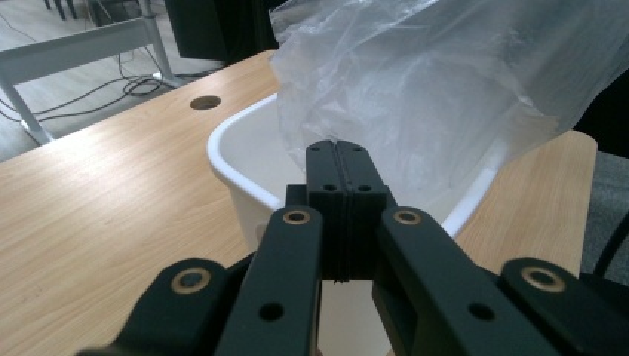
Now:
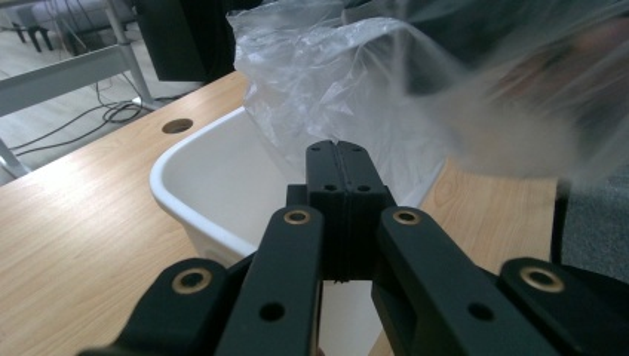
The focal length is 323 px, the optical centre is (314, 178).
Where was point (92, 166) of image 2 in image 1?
[121, 136]
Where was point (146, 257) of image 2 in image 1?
[174, 228]
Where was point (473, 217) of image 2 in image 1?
[503, 216]
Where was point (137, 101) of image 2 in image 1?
[157, 76]
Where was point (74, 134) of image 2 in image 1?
[95, 104]
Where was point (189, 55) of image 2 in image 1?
[211, 33]
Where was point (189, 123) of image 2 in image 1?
[216, 101]
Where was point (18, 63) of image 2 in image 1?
[43, 29]
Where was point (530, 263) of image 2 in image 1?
on the gripper
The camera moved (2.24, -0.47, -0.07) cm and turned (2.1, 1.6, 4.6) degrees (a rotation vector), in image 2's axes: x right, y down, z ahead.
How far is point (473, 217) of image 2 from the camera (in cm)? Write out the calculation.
In image 1: (503, 216)
Lens distortion: small
Without the rotation = (503, 216) rotated by (-2.1, -1.6, -4.6) degrees = (495, 213)
Shift in x = 495 - 473 = 22 px
Pixels from centre = 495 - 314 = 181 px
Depth = (focal length * move right - pixels from centre * move ahead) / shift = (323 * 2.24 - 181 * (-0.07)) / 22 = (723.52 - (-12.67)) / 22 = 736.19 / 22 = 33.5 cm
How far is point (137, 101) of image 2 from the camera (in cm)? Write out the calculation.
In image 1: (157, 76)
Lens distortion: small
Without the rotation = (157, 76) rotated by (-2.1, -1.6, -4.6) degrees = (140, 101)
Shift in x = 140 - 137 = 3 px, too small to triangulate
Depth ~ 200.0 cm
